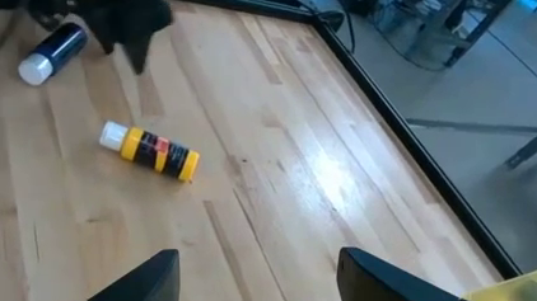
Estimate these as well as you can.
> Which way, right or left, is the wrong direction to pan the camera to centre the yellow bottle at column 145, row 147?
right
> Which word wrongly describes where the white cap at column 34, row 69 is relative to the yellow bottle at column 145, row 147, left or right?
right
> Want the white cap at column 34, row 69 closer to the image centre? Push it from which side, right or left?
left
